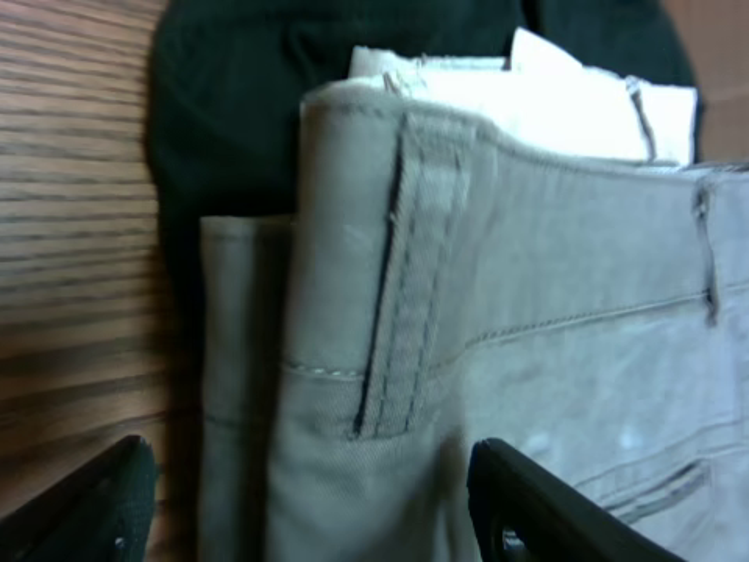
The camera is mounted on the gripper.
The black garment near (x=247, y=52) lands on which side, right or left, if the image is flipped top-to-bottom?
left
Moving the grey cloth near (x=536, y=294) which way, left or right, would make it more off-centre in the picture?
right
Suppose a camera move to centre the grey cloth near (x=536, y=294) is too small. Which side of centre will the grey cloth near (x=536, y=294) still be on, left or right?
right
